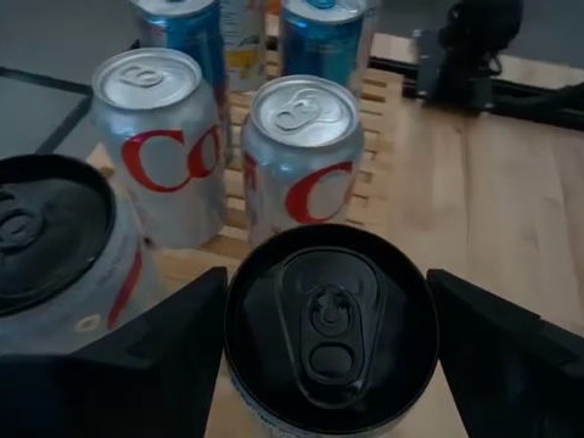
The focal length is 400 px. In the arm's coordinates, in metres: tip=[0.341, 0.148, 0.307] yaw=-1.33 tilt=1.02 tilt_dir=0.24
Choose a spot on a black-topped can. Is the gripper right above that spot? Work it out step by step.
Black-topped can: at (331, 327)
Spot straight below the gripper: (337, 291)
Offset right in the picture ≈ -0.002 m
Offset up in the picture ≈ -0.014 m
Picture right, in the arm's axes = (cos(yaw), sin(yaw)) = (cos(-1.33), sin(-1.33)) = (0.238, -0.971)
Picture up, in the arm's axes = (-sin(yaw), cos(yaw)) = (0.971, 0.238)
Move = offset right * picture right + offset up * picture up = -0.002 * (0.238, -0.971) + (-0.014) * (0.971, 0.238) = (-0.014, -0.001) m
Goal = tip + move = (0.341, 0.148) + (-0.014, -0.001) = (0.327, 0.147) m
Distance to move = sqrt((-0.014)^2 + (-0.001)^2) = 0.014 m
Lined up (within 0.02 m)? 0.014 < 0.02, so yes
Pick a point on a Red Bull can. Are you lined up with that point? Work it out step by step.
Red Bull can: at (178, 23)
Spot straight below the gripper: (337, 291)
Offset right in the picture ≈ -0.080 m
Offset up in the picture ≈ 0.171 m
Picture right, in the arm's axes = (cos(yaw), sin(yaw)) = (cos(-1.33), sin(-1.33)) = (0.238, -0.971)
Picture up, in the arm's axes = (-sin(yaw), cos(yaw)) = (0.971, 0.238)
Move = offset right * picture right + offset up * picture up = -0.080 * (0.238, -0.971) + 0.171 * (0.971, 0.238) = (0.147, 0.118) m
Goal = tip + move = (0.341, 0.148) + (0.147, 0.118) = (0.488, 0.266) m
Distance to move = sqrt(0.147^2 + 0.118^2) = 0.189 m
Lined up (within 0.02 m)? 0.189 >= 0.02, so no
